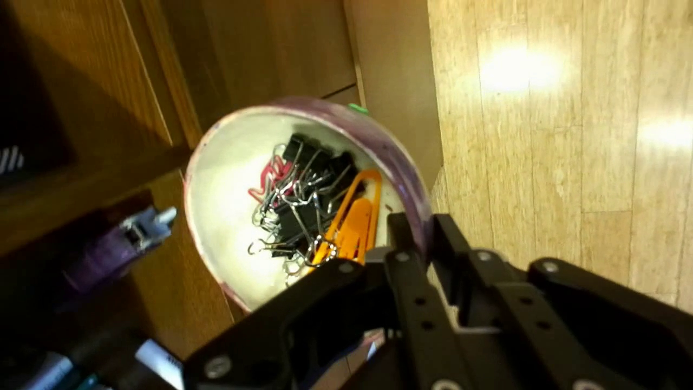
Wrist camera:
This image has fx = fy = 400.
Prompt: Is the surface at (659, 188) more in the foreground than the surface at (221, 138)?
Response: No.

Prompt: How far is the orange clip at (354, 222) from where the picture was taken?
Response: It's about 0.173 m away.

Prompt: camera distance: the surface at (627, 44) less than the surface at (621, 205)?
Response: Yes.

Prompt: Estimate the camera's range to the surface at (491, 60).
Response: Roughly 1.165 m.

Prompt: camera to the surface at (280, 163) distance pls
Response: 0.188 m from the camera.

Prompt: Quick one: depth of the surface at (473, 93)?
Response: Roughly 1.216 m from the viewpoint.

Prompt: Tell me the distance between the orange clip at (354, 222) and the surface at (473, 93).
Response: Estimated: 1.157 m.

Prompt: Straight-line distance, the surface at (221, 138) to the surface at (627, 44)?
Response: Estimated: 1.236 m.

